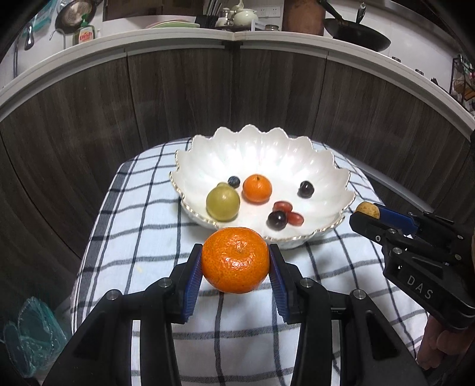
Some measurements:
Q1. Suppose the arm on whichever side of the frame is closer handles the white scalloped bowl near column 326, row 166. Is that the left-side arm? Format: JSON
A1. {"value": "no"}

Q2. If the small mandarin near column 256, row 188 were perfectly sharp in this shot, would any blur on the orange mandarin near column 235, row 259 come from it being behind the focus or in front of the focus? Format: JSON
A2. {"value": "in front of the focus"}

Q3. After spinning the image a full circle, would the white scalloped bowl near column 326, row 166 lie right or left of centre? Format: JSON
A3. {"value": "right"}

